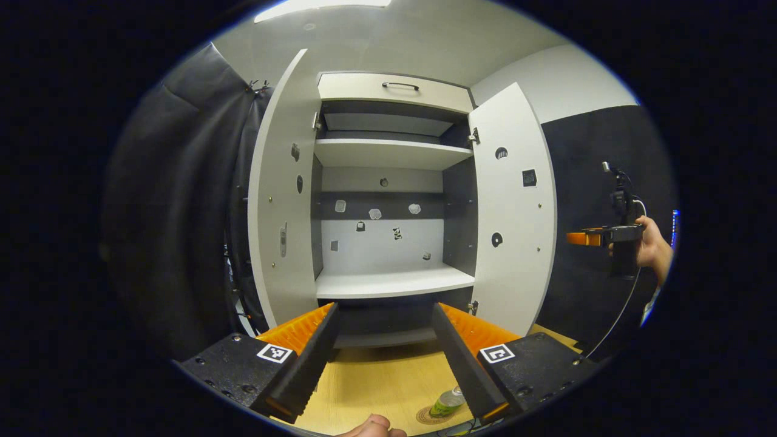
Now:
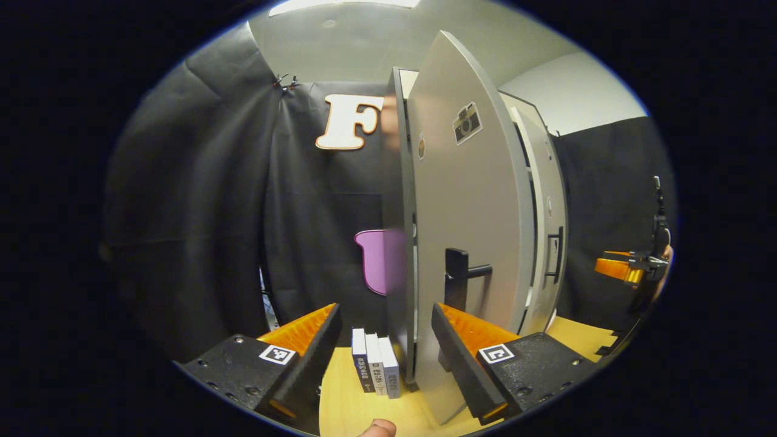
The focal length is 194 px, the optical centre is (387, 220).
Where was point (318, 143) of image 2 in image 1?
hidden
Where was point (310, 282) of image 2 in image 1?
hidden
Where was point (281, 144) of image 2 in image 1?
[249, 139]
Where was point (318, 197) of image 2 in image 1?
hidden
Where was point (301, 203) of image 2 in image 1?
hidden
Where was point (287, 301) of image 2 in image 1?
[244, 265]
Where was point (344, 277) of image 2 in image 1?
hidden
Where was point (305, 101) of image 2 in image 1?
hidden
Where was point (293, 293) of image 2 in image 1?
[249, 259]
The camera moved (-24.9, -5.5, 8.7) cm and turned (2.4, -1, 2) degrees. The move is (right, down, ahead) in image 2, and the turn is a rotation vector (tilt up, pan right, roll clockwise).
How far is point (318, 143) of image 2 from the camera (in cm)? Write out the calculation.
In image 1: hidden, so can't triangulate
Depth by eye: about 61.4 cm
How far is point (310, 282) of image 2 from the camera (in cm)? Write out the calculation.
In image 1: hidden, so can't triangulate
Depth by eye: about 62.5 cm
